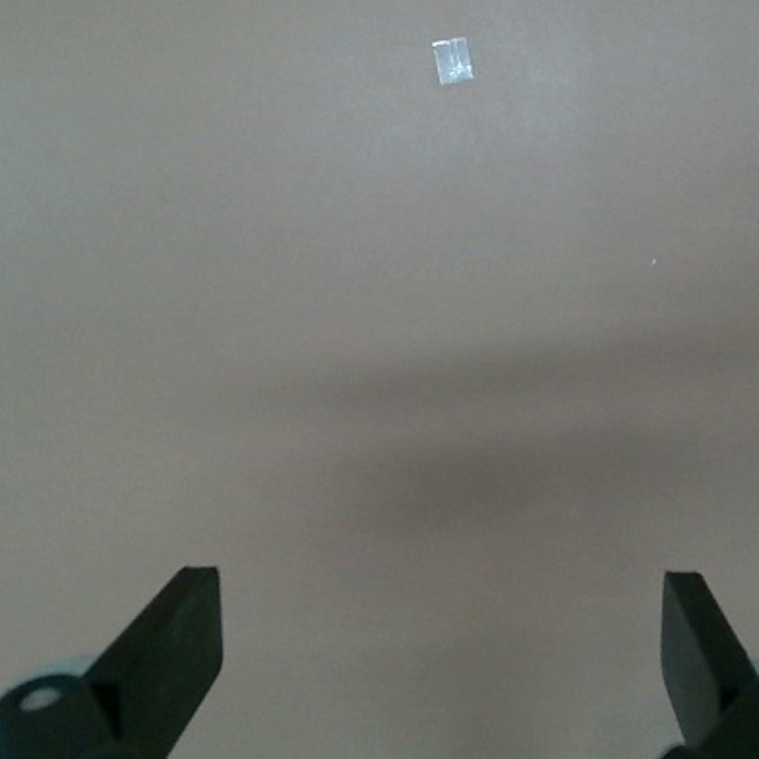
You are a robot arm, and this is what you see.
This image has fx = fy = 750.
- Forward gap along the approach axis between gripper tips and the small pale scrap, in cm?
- 38.4cm
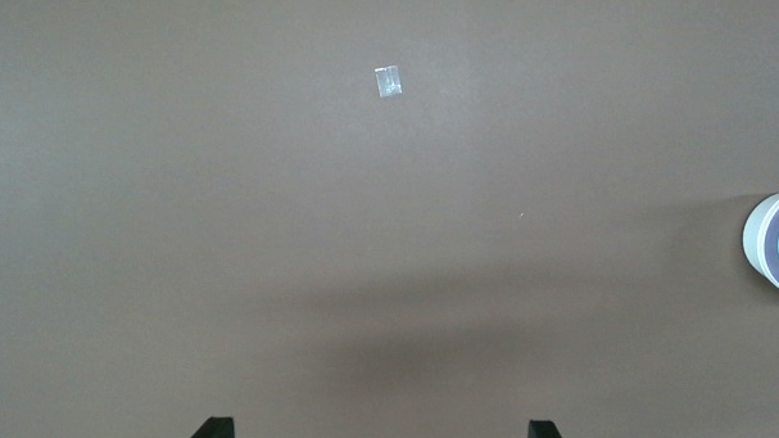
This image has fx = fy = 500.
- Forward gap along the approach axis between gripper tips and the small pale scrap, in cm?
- 38.4cm
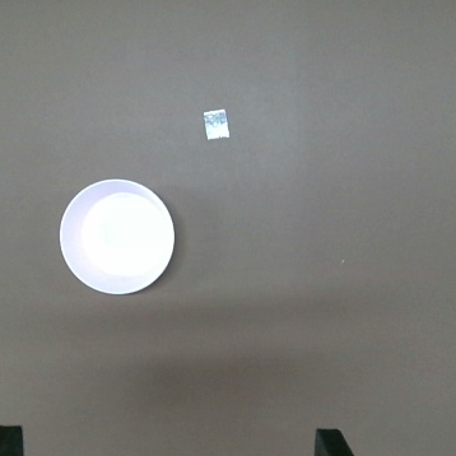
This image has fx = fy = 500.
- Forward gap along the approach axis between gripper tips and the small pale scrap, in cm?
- 38.5cm
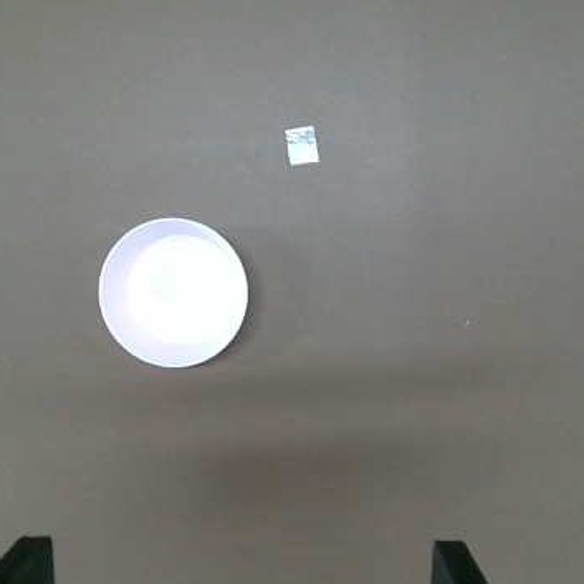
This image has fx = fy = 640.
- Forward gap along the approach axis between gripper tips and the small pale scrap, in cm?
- 38.3cm
